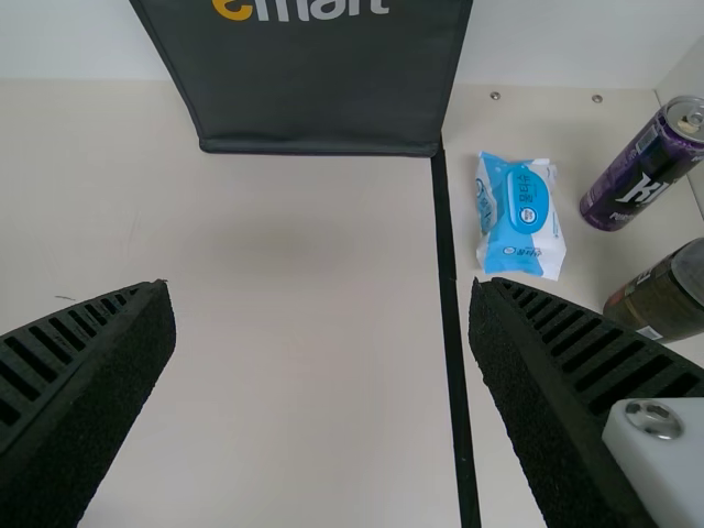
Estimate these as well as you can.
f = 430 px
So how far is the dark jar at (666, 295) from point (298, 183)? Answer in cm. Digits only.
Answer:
38.9
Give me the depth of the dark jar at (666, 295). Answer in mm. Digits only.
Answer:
361
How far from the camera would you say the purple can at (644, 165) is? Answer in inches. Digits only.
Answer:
16.2
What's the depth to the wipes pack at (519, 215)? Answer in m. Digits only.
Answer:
0.444
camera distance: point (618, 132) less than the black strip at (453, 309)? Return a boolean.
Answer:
False
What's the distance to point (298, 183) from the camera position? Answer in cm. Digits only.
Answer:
52.5
